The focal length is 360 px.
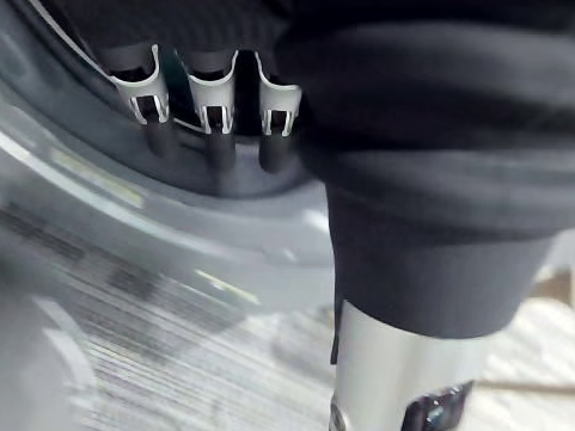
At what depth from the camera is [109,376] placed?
52.2 centimetres

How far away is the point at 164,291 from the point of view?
1.919 ft

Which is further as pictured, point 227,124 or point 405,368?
point 227,124

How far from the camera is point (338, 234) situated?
77 mm

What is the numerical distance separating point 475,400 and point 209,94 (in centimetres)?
89.5

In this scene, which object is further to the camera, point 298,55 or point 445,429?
point 445,429

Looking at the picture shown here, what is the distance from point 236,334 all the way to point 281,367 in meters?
0.099

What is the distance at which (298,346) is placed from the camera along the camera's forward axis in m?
0.647

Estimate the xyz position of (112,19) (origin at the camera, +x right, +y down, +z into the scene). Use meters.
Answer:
(-0.035, -0.039, 0.072)

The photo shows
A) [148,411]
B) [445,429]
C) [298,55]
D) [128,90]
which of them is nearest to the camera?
[298,55]

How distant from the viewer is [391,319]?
0.242ft

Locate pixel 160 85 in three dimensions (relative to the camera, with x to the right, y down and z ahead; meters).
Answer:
(-0.046, -0.048, 0.133)

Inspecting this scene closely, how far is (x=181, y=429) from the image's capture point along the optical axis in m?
0.539

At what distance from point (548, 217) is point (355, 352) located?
47 millimetres

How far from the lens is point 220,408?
0.568 meters

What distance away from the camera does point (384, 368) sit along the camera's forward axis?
77mm

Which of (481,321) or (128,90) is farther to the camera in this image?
(128,90)

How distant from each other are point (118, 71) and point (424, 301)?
110 mm

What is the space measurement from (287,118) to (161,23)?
0.207ft

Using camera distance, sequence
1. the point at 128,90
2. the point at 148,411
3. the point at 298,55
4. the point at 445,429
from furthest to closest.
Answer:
1. the point at 148,411
2. the point at 128,90
3. the point at 445,429
4. the point at 298,55

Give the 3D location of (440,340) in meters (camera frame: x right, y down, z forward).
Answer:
(0.030, 0.025, 0.072)

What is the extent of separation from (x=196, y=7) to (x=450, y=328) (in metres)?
0.077

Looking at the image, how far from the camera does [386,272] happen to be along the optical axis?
0.071m
